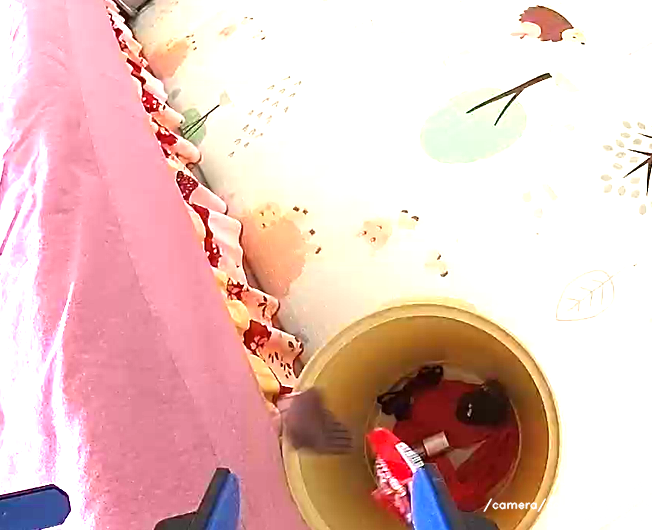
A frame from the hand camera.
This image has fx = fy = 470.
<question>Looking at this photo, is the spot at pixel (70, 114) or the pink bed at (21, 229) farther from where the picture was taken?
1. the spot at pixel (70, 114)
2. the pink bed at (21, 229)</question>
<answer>1</answer>
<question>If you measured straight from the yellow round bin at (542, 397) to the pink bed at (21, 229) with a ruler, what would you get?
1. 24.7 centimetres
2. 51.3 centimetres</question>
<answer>2</answer>
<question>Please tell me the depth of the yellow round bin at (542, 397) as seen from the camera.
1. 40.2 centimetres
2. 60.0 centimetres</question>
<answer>1</answer>
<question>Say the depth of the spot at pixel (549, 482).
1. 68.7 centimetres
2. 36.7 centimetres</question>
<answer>2</answer>
